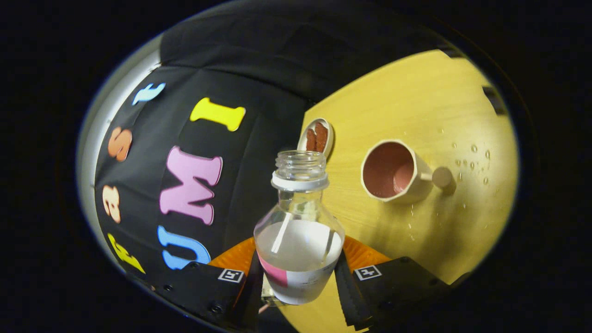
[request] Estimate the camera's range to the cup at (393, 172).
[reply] The camera is 19.2cm from the cup at (393, 172).
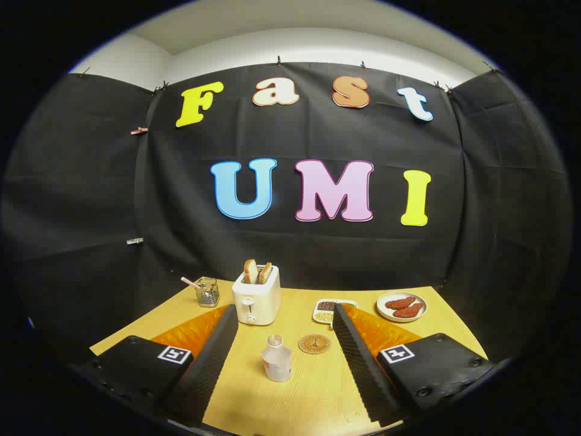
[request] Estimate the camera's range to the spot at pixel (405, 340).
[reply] The camera is 7.5cm from the spot at pixel (405, 340).
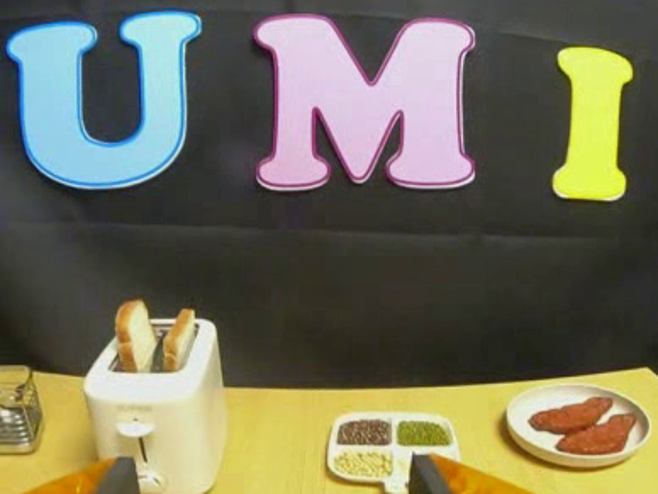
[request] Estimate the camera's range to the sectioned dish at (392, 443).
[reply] The camera is 62.3cm from the sectioned dish at (392, 443).
